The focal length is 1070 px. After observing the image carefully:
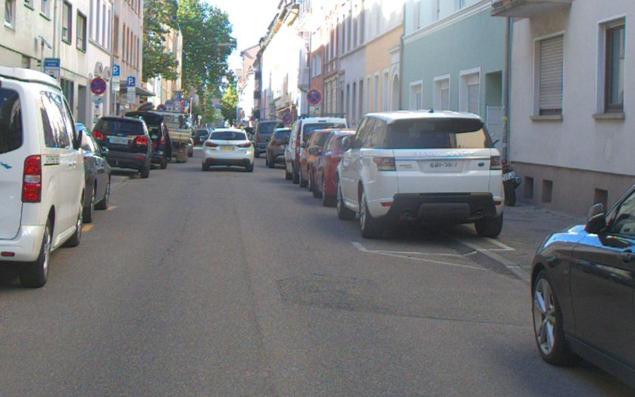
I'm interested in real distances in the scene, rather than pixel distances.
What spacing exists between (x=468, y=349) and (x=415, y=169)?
22.6 ft

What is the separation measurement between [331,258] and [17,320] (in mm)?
4732

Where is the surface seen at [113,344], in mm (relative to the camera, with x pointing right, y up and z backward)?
(-1421, -969, -7450)

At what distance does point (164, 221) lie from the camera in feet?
54.3

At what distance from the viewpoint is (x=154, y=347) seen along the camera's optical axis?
7.42m

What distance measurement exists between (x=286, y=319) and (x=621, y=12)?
10430 mm

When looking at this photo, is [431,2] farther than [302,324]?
Yes

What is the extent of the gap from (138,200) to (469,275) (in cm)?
1112

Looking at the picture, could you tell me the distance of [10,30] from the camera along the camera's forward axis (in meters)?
28.7

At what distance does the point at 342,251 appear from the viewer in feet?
43.5

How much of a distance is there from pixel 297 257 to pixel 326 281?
5.98ft

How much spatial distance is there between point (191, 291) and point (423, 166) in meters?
5.47

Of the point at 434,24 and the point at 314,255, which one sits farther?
the point at 434,24

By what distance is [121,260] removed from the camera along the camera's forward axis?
1191 cm

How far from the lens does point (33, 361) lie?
23.1ft

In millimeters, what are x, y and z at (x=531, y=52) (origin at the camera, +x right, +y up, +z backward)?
(4280, 2809, -21723)

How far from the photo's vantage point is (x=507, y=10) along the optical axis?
21112 millimetres

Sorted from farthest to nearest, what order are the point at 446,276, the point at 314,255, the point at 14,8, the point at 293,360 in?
1. the point at 14,8
2. the point at 314,255
3. the point at 446,276
4. the point at 293,360

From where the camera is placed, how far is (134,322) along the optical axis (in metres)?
8.35

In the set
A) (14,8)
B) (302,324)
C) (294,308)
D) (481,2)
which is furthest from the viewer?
(14,8)

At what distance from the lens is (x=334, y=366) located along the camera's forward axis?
272 inches

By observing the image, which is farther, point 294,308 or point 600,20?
point 600,20

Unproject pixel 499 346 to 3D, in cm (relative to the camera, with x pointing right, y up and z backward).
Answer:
(129, -100, -784)
